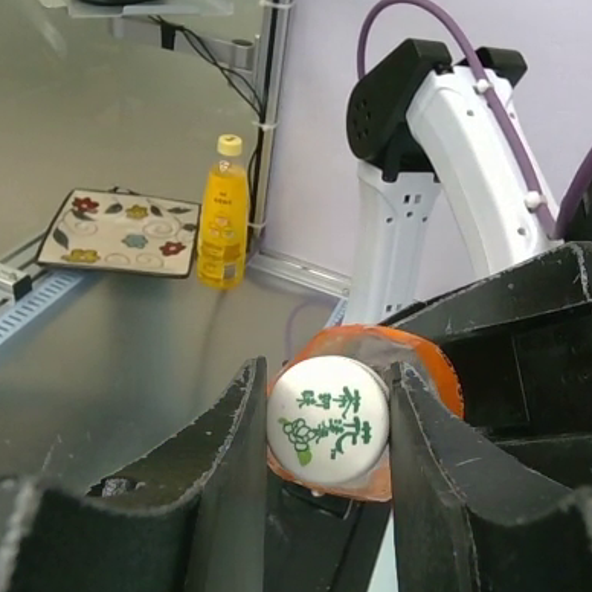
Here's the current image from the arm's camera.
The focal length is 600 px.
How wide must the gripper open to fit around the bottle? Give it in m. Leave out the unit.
0.06

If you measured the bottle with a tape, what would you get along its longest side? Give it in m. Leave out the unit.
0.22

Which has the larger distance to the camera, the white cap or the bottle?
bottle

